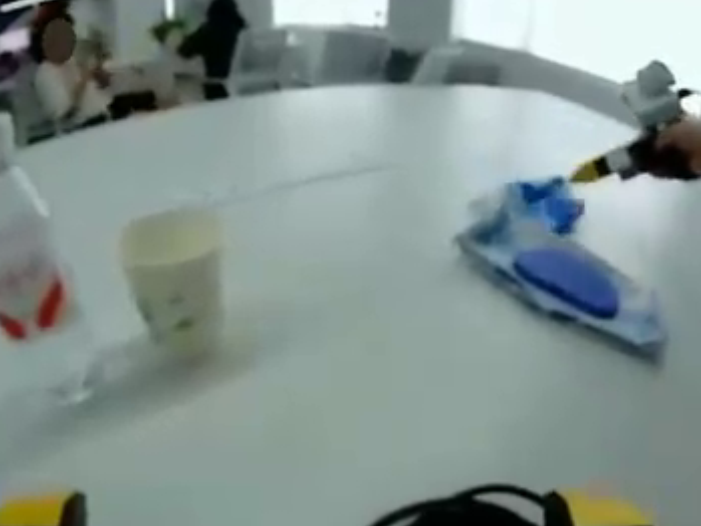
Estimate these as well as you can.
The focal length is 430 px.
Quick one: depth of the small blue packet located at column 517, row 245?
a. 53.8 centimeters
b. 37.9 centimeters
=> b
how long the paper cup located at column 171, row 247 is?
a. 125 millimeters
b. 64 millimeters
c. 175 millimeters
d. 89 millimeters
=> d
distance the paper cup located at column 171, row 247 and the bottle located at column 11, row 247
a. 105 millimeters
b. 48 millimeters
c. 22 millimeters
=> a
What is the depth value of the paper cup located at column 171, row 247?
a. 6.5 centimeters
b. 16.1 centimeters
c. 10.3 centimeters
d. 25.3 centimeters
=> d
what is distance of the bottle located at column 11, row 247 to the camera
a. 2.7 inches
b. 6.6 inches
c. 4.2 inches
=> b
